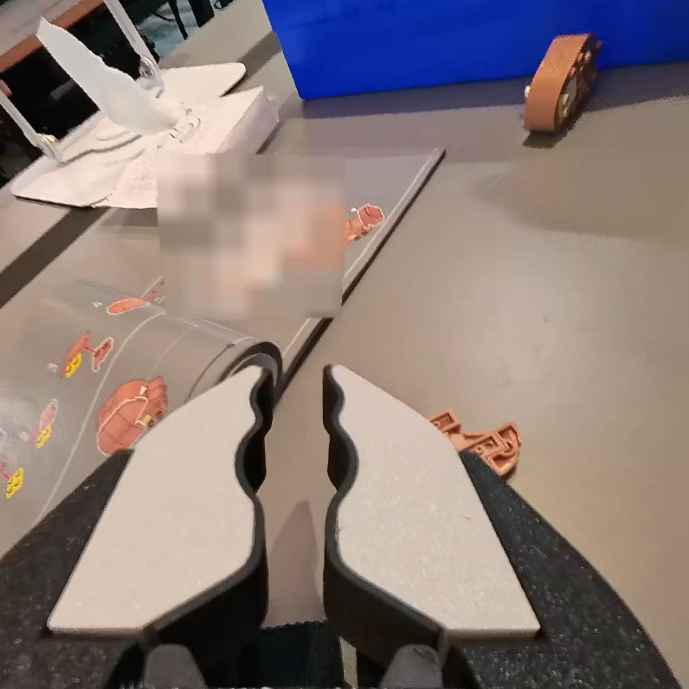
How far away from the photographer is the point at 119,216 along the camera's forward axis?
1.211ft

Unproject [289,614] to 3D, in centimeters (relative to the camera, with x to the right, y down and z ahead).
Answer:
(-2.0, 9.4, 14.8)

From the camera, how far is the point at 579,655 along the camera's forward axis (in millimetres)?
58

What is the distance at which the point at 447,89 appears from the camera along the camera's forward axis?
1.201 feet

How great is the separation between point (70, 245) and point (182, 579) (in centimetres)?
37.3

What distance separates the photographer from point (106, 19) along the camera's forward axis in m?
1.62

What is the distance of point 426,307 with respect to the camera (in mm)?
232

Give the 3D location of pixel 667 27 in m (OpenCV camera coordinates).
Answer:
(0.169, -0.165, 0.301)

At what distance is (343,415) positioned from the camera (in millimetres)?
104

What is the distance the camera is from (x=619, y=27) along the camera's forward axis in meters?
0.31

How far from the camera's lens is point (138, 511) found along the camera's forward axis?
0.239 ft

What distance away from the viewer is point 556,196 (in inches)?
10.35

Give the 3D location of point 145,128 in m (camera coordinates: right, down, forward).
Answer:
(-0.175, -0.179, 0.415)
